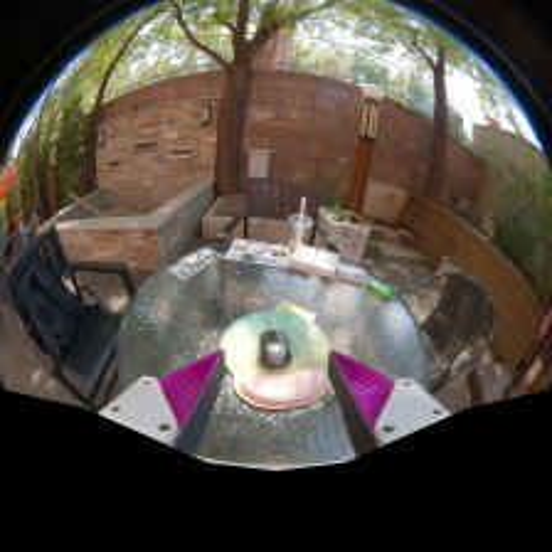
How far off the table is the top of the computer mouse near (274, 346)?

It reaches 41 mm.

